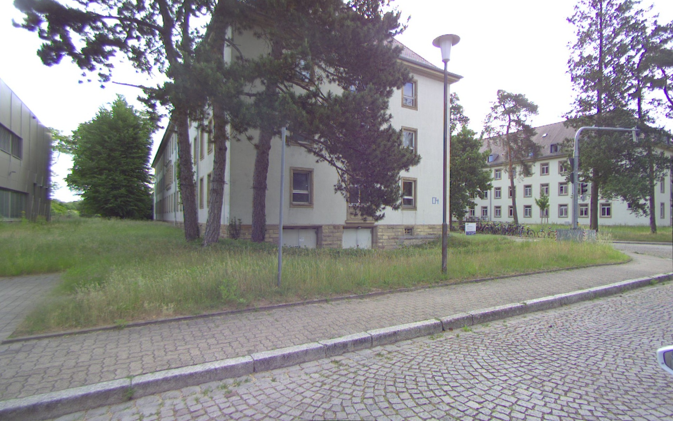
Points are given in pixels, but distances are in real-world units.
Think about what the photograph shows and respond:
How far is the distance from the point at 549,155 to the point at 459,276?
61630mm

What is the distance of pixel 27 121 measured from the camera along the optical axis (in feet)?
96.1

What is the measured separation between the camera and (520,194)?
63.0 metres

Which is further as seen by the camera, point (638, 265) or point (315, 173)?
point (315, 173)

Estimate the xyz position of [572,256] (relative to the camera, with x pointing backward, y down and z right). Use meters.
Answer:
(-11.25, 1.36, 7.60)

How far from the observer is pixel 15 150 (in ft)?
88.5

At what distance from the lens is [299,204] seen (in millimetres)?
20221

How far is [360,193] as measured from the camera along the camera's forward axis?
13.2m

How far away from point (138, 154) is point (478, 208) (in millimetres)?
60909

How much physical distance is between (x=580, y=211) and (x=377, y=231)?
47709 mm

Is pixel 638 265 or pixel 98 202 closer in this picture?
pixel 638 265

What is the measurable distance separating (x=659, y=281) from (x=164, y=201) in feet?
173

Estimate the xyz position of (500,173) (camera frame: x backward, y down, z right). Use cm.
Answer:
(-6650, -741, 3105)

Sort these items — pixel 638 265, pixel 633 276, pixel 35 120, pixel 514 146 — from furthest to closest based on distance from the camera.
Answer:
pixel 514 146, pixel 35 120, pixel 638 265, pixel 633 276

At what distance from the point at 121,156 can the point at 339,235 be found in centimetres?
3584

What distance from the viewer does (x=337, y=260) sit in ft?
29.7

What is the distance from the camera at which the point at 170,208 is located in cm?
4286

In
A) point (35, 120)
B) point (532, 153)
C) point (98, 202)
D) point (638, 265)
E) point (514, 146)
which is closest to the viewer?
point (638, 265)

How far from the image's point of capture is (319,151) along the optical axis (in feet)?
58.3

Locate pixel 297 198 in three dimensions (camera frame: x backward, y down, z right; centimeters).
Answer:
(-2370, -100, -285)

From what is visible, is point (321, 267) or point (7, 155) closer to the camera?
point (321, 267)

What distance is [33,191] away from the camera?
3183 centimetres

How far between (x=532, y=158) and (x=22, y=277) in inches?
2260
